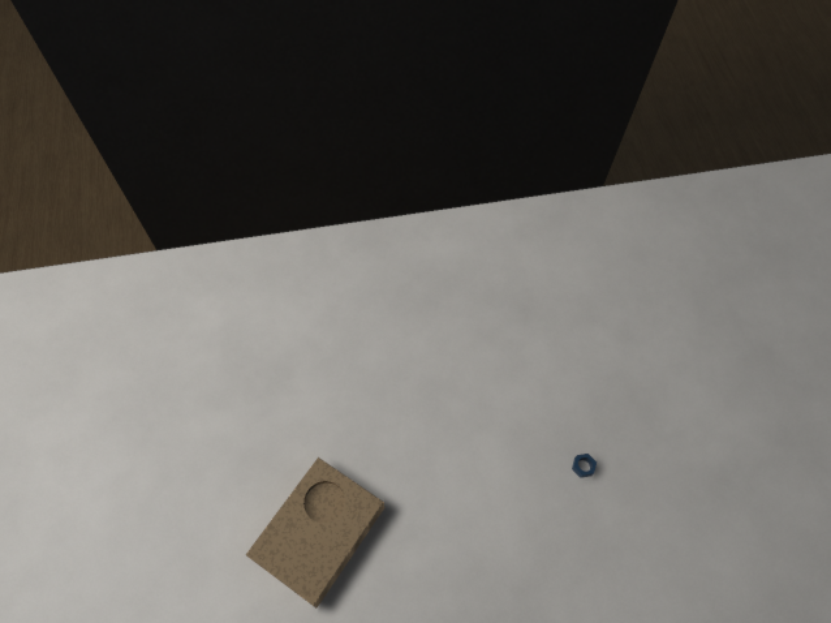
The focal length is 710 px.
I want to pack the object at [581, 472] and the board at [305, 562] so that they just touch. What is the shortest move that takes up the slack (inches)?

4.7 inches.

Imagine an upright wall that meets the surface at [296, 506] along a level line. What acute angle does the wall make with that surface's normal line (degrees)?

1°.

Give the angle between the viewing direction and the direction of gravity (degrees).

27°.

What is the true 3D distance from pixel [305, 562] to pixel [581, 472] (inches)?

6.8 inches.

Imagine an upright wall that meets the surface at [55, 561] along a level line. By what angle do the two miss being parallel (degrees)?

90°.

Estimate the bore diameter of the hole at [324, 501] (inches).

1.0 inches.

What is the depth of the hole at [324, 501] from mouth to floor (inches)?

0.2 inches.

